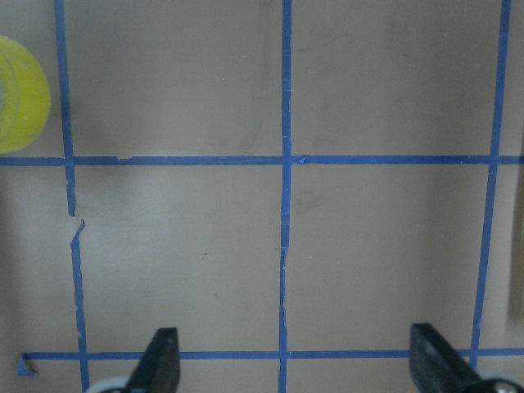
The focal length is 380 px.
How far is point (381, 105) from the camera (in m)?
0.42
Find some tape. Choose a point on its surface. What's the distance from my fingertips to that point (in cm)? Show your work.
Where the fingertips would meet: at (291, 333), depth ≈ 16.0 cm
Tape: at (26, 96), depth ≈ 34.6 cm
Ahead = object depth − fingertip depth = 34.6 − 16.0 = 18.6 cm
Right of the fingertips ≈ -22.8 cm
Down from the fingertips ≈ -14.9 cm
Straight-line distance = √(ahead² + right² + down²) = √(18.6² + (-22.8)² + (-14.9)²) = 33.0 cm
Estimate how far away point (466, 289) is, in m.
0.46
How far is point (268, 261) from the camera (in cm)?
45.0
